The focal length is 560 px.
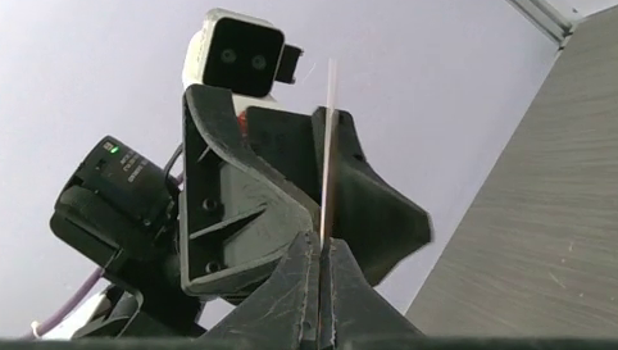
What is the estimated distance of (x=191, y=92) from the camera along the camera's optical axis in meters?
0.273

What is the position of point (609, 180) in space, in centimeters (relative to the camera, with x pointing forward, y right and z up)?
(57.0, 31.8, -0.5)

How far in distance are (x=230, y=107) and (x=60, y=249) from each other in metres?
0.577

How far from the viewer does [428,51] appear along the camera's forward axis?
86.5cm

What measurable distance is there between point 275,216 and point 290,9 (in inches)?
25.80

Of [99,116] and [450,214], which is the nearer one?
[99,116]

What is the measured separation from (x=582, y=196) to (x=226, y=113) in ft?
1.554

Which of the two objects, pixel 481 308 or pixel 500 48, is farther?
pixel 500 48

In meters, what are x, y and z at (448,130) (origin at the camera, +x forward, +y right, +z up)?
(0.873, 0.221, 0.071)

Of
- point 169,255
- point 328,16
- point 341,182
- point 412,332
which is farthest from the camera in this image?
point 328,16

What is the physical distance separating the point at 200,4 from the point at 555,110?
51.6 cm

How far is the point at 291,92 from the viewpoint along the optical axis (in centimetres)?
81.7

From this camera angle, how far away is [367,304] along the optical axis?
3.76 inches

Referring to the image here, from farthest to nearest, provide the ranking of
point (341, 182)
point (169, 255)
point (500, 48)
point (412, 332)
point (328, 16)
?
point (500, 48) > point (328, 16) > point (169, 255) > point (341, 182) > point (412, 332)

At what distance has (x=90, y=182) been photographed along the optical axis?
1.053ft

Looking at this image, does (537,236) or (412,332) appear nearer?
(412,332)

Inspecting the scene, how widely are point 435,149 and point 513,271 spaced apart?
29.1cm

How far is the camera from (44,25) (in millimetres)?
746

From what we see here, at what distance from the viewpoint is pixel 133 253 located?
0.338 metres

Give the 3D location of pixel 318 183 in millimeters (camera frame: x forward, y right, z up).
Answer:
(284, 5, -5)

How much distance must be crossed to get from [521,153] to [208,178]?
0.614 m

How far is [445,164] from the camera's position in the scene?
2.857ft

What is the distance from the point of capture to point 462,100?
87.8 centimetres
